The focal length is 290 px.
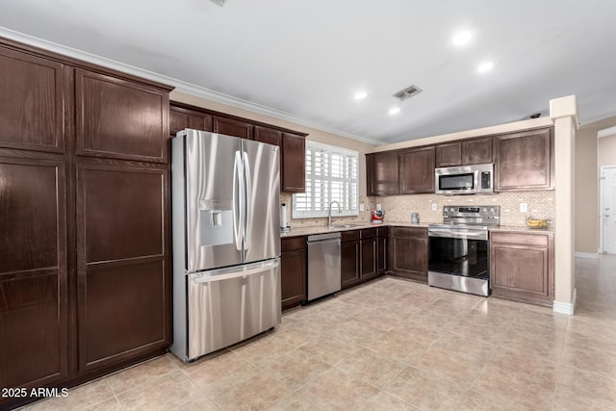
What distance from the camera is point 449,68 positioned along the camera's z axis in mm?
3648

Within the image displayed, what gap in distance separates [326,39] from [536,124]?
325 cm

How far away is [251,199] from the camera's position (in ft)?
9.07

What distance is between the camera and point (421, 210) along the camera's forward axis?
214 inches

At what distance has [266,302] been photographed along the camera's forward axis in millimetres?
2883

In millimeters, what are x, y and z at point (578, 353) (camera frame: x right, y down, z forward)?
(2333, 1276, 2480)

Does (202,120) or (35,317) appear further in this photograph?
(202,120)

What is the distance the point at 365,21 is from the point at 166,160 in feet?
7.39

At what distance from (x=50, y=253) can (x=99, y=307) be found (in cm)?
51

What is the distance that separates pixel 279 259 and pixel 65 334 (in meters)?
1.76

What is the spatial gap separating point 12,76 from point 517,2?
4025mm

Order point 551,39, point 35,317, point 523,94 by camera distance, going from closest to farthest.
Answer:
1. point 35,317
2. point 551,39
3. point 523,94

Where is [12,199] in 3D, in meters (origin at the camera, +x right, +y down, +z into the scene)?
(-1.86, -0.04, 1.81)

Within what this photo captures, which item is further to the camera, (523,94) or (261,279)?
(523,94)

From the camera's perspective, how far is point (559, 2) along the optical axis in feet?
8.87

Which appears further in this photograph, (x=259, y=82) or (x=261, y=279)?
(x=259, y=82)

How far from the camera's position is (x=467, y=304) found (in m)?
3.74

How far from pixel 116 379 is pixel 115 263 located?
872mm

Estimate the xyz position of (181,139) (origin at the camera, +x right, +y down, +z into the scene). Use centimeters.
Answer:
(-105, -55, 239)

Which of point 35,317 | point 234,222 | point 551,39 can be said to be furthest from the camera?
point 551,39

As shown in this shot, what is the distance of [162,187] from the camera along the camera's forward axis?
2.45 meters

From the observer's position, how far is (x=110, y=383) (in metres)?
2.12

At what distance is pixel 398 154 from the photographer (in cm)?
550
